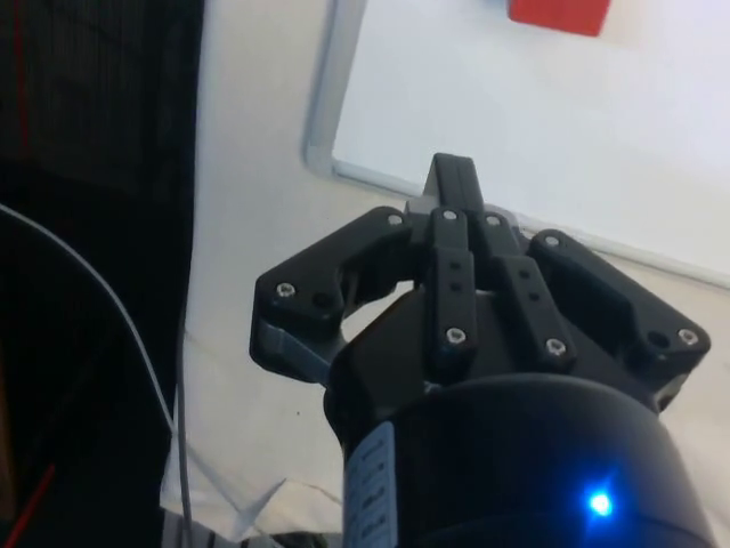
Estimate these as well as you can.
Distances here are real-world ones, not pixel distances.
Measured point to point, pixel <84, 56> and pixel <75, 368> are 588 mm apart.
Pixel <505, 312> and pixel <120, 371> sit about 1082 mm from each other.
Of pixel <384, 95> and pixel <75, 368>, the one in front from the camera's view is pixel <384, 95>.
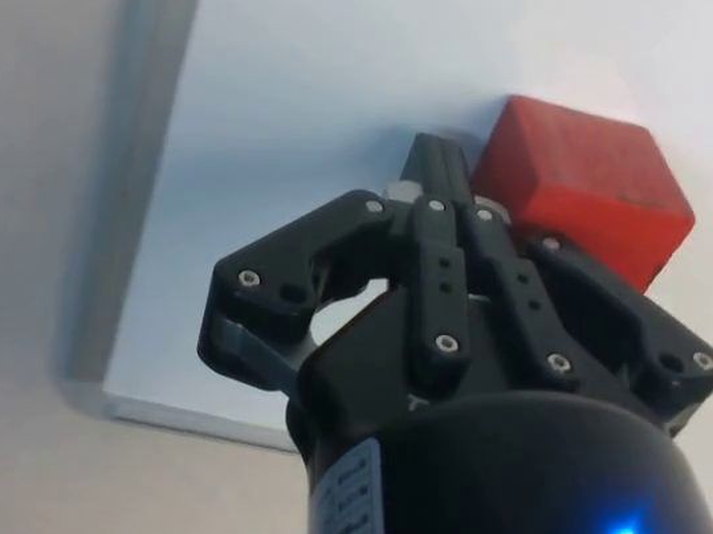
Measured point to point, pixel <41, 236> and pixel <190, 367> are 90 mm apart.
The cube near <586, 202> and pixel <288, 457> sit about 237 mm from each other.
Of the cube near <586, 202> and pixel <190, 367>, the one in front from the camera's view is the cube near <586, 202>.
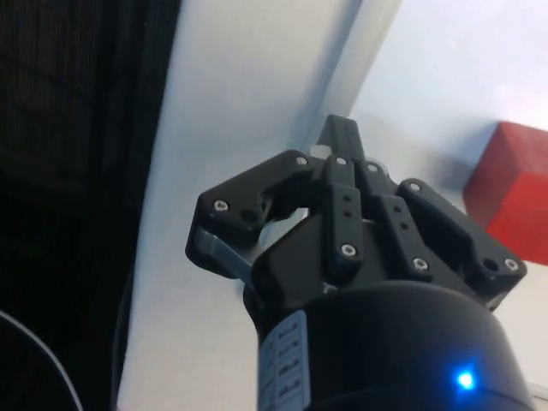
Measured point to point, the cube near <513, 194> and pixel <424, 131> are 69 mm apart.
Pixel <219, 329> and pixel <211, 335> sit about 12 mm from each other.
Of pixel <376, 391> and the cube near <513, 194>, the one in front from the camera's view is pixel <376, 391>.
